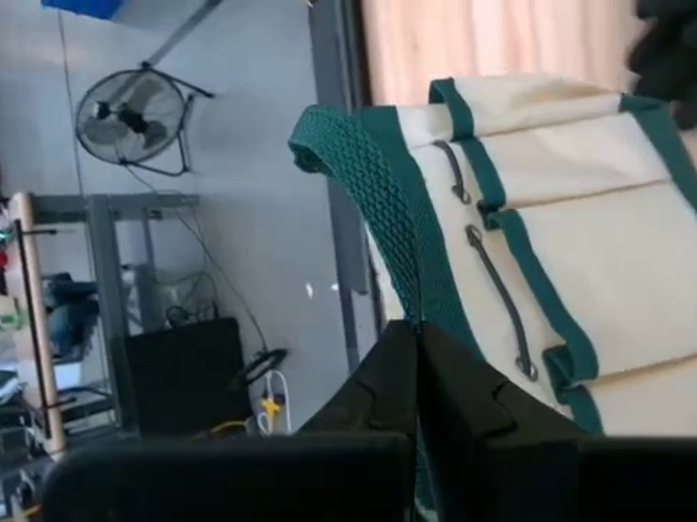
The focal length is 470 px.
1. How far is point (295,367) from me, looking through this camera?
Approximately 2.139 metres.
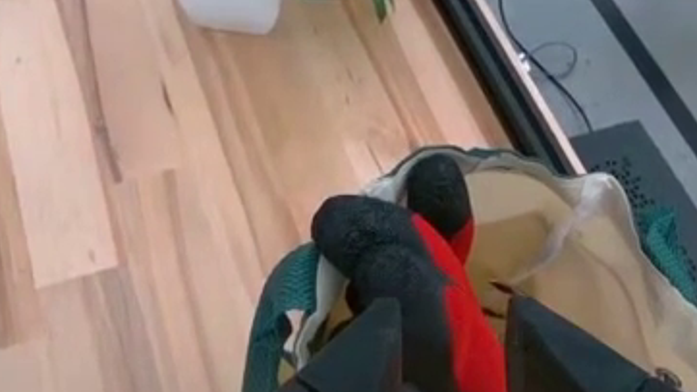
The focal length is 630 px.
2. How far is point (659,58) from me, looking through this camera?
Approximately 1.643 metres.
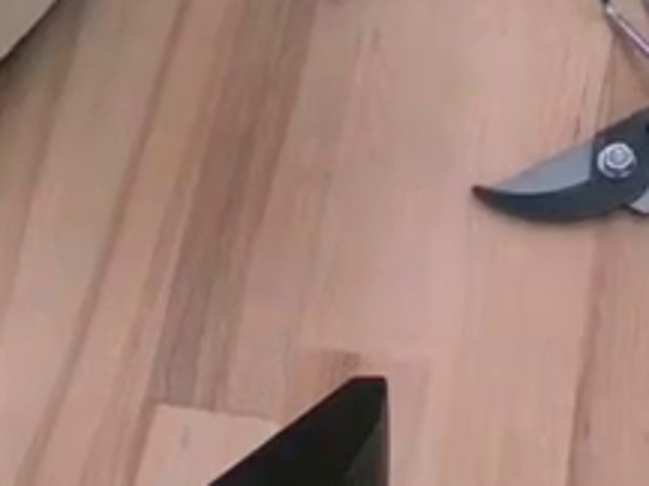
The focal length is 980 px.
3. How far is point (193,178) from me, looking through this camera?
Approximately 0.350 metres.
